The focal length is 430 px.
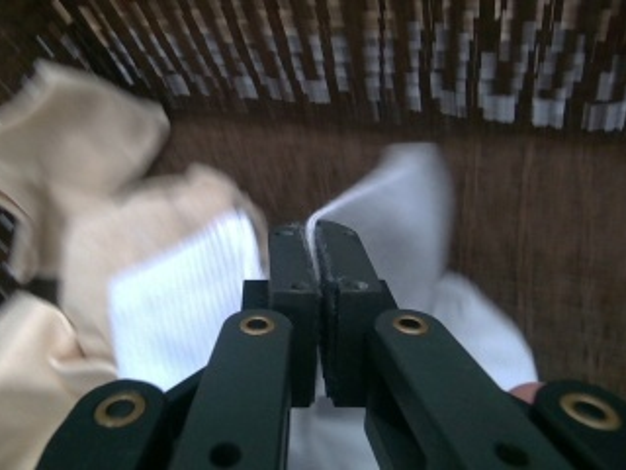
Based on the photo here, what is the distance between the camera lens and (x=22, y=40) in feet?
0.683

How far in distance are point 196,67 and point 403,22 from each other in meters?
0.128

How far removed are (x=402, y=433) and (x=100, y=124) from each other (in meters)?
0.229

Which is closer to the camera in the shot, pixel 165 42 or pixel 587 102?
pixel 587 102

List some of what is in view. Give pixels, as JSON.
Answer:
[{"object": "white sock", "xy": [407, 196]}]

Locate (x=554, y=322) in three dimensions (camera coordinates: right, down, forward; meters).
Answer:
(0.102, 0.037, 0.190)

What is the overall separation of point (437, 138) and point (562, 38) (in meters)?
0.070

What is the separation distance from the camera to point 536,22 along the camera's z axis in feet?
0.637

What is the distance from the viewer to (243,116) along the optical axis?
0.271 metres

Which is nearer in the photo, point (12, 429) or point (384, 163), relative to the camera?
point (12, 429)

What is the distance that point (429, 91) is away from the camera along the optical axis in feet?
0.788

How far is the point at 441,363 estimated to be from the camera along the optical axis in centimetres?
6.5

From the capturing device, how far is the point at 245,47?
240mm

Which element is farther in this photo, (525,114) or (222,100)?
(222,100)

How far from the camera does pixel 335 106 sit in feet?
0.862

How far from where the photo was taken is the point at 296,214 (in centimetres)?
23.3

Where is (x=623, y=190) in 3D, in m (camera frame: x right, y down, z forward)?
(0.146, -0.021, 0.214)

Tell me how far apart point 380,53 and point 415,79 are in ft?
0.081
